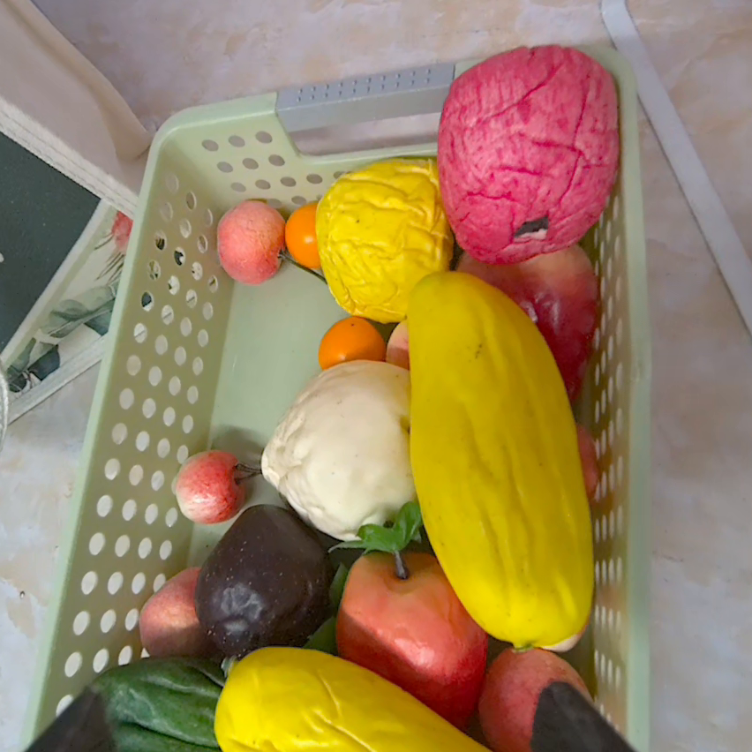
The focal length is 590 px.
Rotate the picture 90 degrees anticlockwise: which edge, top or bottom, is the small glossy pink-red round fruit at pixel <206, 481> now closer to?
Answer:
Bottom.
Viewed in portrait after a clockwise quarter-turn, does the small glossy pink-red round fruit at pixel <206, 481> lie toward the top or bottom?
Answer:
Top.
